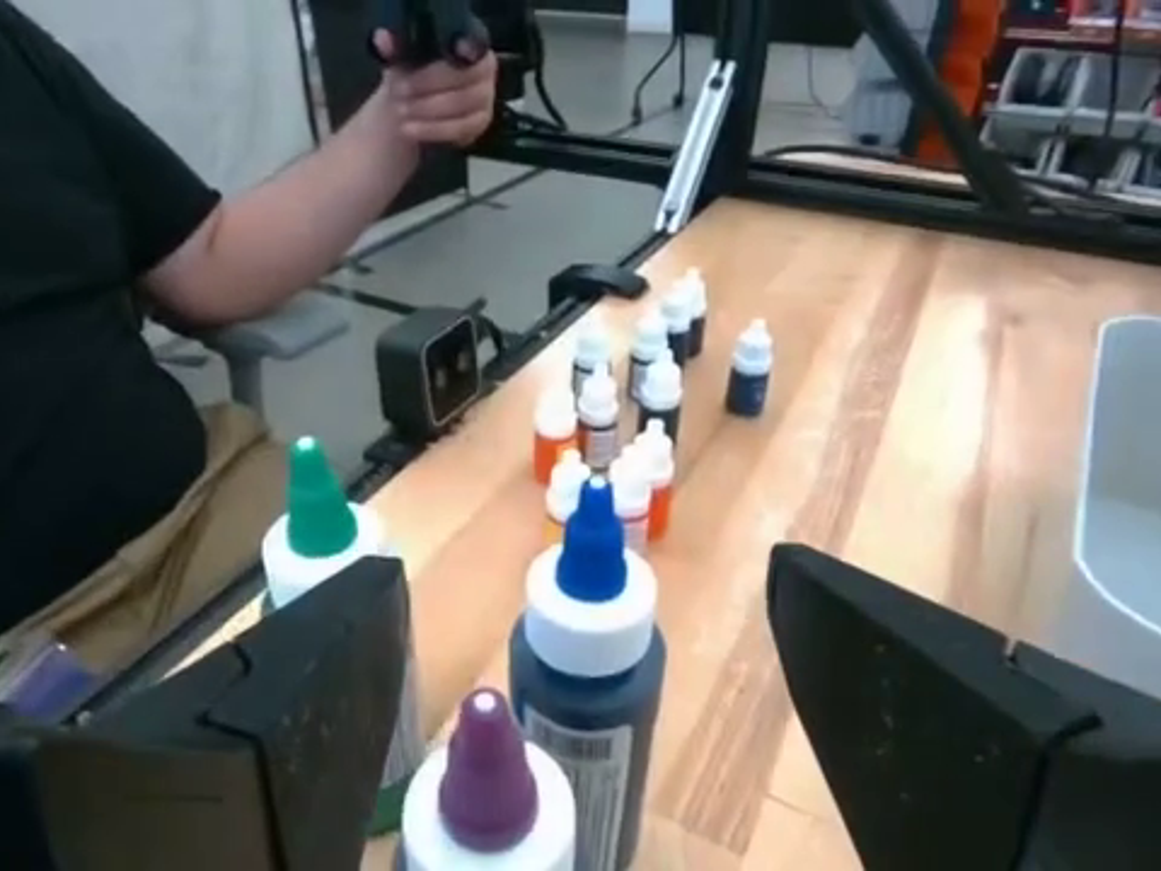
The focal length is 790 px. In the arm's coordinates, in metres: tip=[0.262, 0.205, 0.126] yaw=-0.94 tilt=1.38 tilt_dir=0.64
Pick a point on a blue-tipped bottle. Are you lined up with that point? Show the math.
Blue-tipped bottle: pixel (591, 635)
Spot straight below the gripper: below the image
Gap right in the image ≈ 0.003 m
Gap up in the image ≈ 0.029 m
Image right, in the arm's axes = (cos(yaw), sin(yaw)) = (cos(-0.94), sin(-0.94)) = (0.590, -0.808)
Image up, in the arm's axes = (-sin(yaw), cos(yaw)) = (0.808, 0.590)
Move = gap right × image right + gap up × image up = 0.003 × (0.590, -0.808) + 0.029 × (0.808, 0.590) = (0.025, 0.015) m
New position = tip + move = (0.262, 0.205) + (0.025, 0.015) = (0.287, 0.220) m
Distance to move = √(0.025² + 0.015²) = 0.029 m
Lined up (within 0.02 m)? 0.029 ≥ 0.02, so no
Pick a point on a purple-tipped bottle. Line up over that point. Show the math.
Purple-tipped bottle: pixel (484, 775)
Spot straight below the gripper: below the image
Gap right in the image ≈ -0.016 m
Gap up in the image ≈ -0.013 m (as if seen from straight overhead; perspective puts the point's pixel above the landing spot)
Image right, in the arm's axes = (cos(yaw), sin(yaw)) = (cos(-0.94), sin(-0.94)) = (0.590, -0.808)
Image up, in the arm's axes = (-sin(yaw), cos(yaw)) = (0.808, 0.590)
Move = gap right × image right + gap up × image up = -0.016 × (0.590, -0.808) + (-0.013) × (0.808, 0.590) = (-0.020, 0.005) m
New position = tip + move = (0.262, 0.205) + (-0.020, 0.005) = (0.242, 0.210) m
Distance to move = √((-0.020)² + 0.005²) = 0.021 m
Lined up to begin with (within 0.02 m)? 0.021 ≥ 0.02, so no
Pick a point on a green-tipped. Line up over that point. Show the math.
Green-tipped: pixel (315, 514)
Spot straight below the gripper: below the image
Gap right in the image ≈ -0.054 m
Gap up in the image ≈ 0.050 m
Image right, in the arm's axes = (cos(yaw), sin(yaw)) = (cos(-0.94), sin(-0.94)) = (0.590, -0.808)
Image up, in the arm's axes = (-sin(yaw), cos(yaw)) = (0.808, 0.590)
Move = gap right × image right + gap up × image up = -0.054 × (0.590, -0.808) + 0.050 × (0.808, 0.590) = (0.009, 0.073) m
New position = tip + move = (0.262, 0.205) + (0.009, 0.073) = (0.271, 0.278) m
Distance to move = √(0.009² + 0.073²) = 0.074 m
Lined up to begin with (within 0.02 m)? 0.074 ≥ 0.02, so no
